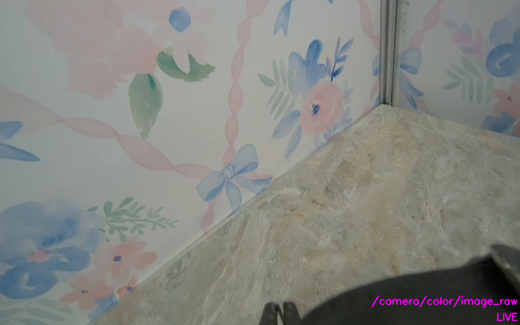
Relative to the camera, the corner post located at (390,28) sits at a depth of 59 cm.
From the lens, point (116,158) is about 39 cm away.
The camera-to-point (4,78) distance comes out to 30 cm.
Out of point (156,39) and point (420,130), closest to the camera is point (156,39).
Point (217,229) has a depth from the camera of 49 cm.
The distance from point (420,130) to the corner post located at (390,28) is 25 cm.
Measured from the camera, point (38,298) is 39 cm away.
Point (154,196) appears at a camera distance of 44 cm.
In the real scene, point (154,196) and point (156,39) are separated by 23 cm, point to point.
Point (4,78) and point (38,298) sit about 30 cm from each other.
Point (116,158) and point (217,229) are 22 cm apart.
